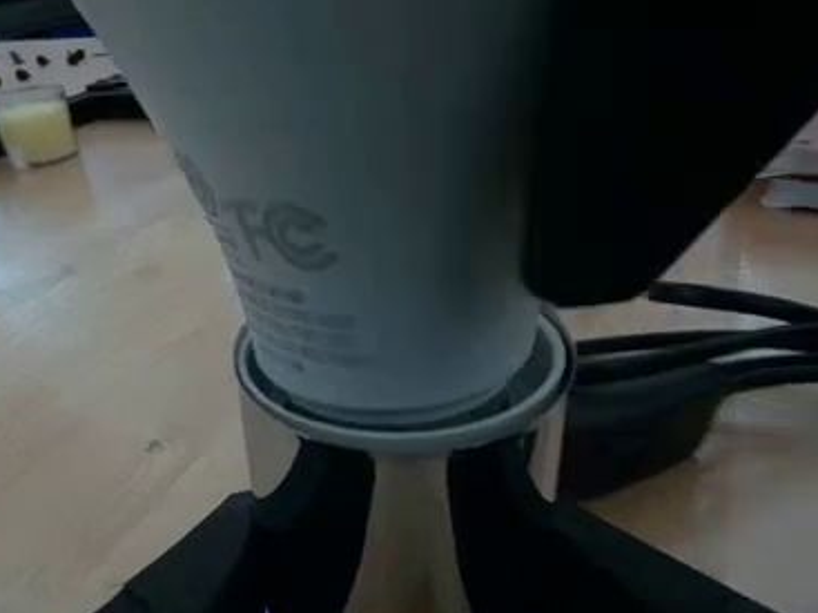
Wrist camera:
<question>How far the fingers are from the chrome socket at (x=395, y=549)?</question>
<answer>2.6cm.</answer>
